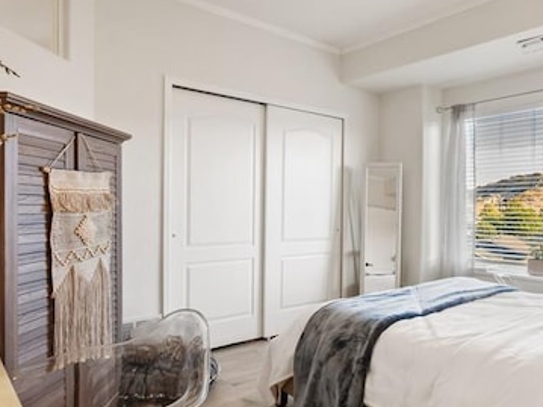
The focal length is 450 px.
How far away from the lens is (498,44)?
3.28m

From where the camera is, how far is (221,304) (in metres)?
3.90

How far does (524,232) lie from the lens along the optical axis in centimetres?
388

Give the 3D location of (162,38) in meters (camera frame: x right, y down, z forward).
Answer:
(-0.80, -1.25, 3.60)

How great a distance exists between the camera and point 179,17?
3665 mm

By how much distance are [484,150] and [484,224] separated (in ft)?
2.43

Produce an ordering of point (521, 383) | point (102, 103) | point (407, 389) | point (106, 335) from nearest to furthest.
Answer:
point (521, 383) → point (407, 389) → point (106, 335) → point (102, 103)

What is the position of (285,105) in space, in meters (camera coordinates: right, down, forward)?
(0.15, -0.91, 4.22)

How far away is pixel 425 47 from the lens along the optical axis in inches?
146

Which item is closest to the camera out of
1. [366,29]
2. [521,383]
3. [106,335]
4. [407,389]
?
[521,383]

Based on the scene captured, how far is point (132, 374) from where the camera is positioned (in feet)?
5.67

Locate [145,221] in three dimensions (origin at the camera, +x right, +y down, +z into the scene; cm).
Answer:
(-92, 14, 350)

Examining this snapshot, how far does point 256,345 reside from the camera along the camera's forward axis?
4002 millimetres

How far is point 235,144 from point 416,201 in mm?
1940

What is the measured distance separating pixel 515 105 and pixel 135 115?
3.31m

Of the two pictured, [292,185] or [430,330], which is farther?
[292,185]

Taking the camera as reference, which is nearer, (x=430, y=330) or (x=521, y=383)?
(x=521, y=383)

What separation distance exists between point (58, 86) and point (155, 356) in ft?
6.31

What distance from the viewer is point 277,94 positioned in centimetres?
419

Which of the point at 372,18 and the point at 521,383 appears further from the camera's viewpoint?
the point at 372,18

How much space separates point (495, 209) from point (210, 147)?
2743mm

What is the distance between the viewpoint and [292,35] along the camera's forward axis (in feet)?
13.8

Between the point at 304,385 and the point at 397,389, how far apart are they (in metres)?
0.56
